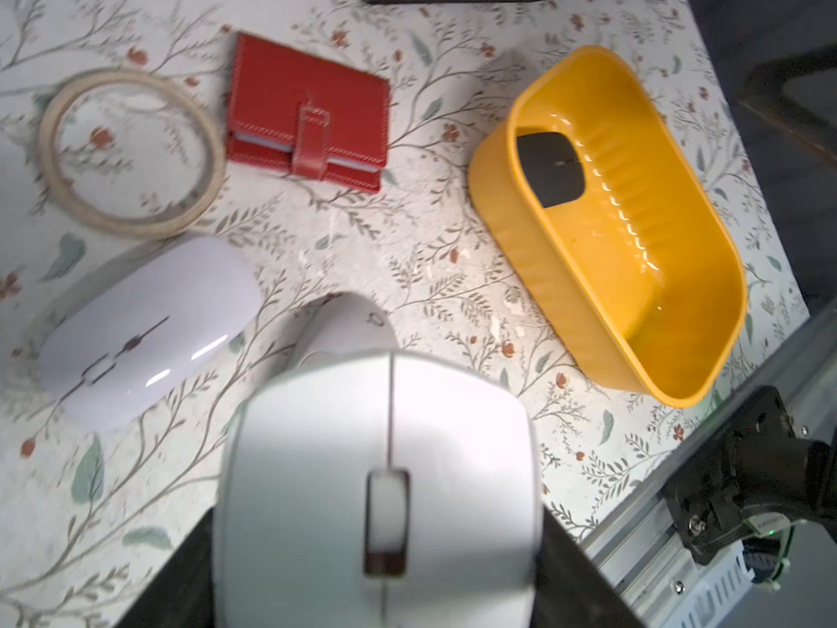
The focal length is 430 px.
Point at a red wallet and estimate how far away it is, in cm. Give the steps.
Position in the image: (308, 111)
Edges: (230, 94), (387, 132)
Apparent span = sqrt((387 - 230)**2 + (132 - 94)**2) = 162 px
Real span ~ 10.1 cm
Depth = focal length * real span / apparent span = 430 * 10.1 / 162 = 26.8 cm
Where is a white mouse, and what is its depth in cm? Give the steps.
Position in the image: (152, 329)
Edges: (115, 284), (185, 379)
Apparent span = sqrt((185 - 115)**2 + (379 - 284)**2) = 118 px
Real span ~ 5.6 cm
Depth = focal length * real span / apparent span = 430 * 5.6 / 118 = 20.4 cm
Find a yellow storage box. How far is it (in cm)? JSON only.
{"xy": [624, 258], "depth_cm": 38.9}
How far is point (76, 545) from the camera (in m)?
0.207
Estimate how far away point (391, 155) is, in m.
0.312
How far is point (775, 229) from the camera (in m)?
0.557
